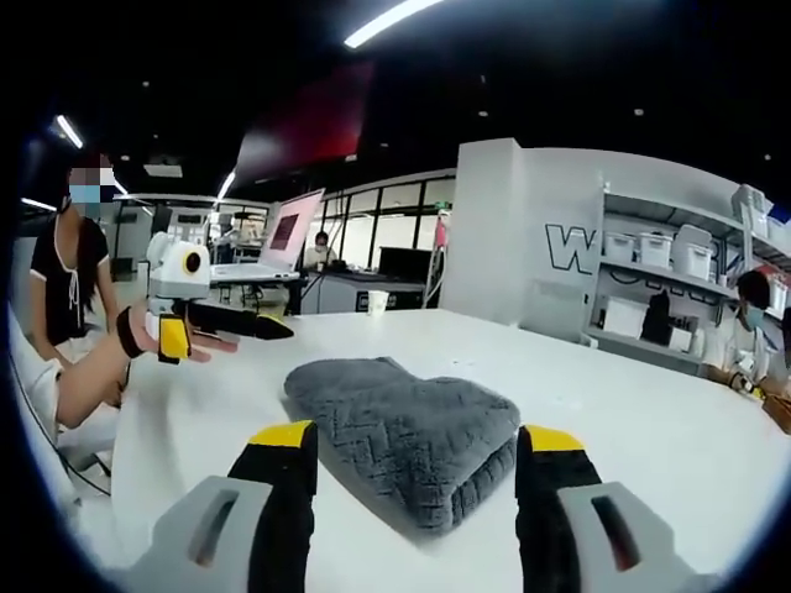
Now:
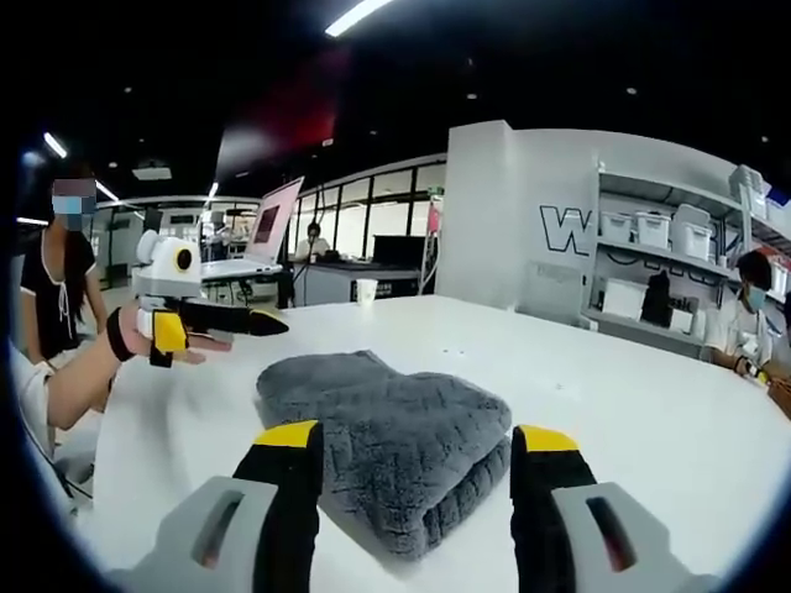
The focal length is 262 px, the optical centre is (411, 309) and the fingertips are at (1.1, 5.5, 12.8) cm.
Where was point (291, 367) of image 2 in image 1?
[319, 369]
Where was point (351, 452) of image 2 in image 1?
[387, 442]
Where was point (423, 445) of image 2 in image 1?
[451, 434]
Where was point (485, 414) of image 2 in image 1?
[498, 413]
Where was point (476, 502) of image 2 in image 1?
[491, 488]
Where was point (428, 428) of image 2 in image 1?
[452, 422]
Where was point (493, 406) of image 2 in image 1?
[505, 406]
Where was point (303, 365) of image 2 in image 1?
[331, 367]
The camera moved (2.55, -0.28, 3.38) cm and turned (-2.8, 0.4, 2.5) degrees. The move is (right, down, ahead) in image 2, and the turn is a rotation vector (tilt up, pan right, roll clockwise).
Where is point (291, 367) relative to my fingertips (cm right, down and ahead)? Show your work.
Match in image 1: (319, 369)
Lens distortion: too large to triangulate
Estimated depth ~ 26.4 cm
Right of the camera ~ -13.4 cm
Down from the camera ~ 6.5 cm
Offset = (right, down, depth) - fingertips = (-13.4, 6.5, 26.4) - (1.1, 5.5, 12.8) = (-14.5, 1.0, 13.6) cm
Would the fingertips close on that exact spot? no
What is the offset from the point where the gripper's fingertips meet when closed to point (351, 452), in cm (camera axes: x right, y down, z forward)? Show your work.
Match in image 1: (387, 442)
Lens distortion: too large to triangulate
Estimated depth ~ 15.7 cm
Right of the camera ~ -4.1 cm
Down from the camera ~ 9.9 cm
Offset = (right, down, depth) - fingertips = (-4.1, 9.9, 15.7) - (1.1, 5.5, 12.8) = (-5.2, 4.4, 2.9) cm
Would the fingertips close on that exact spot? no
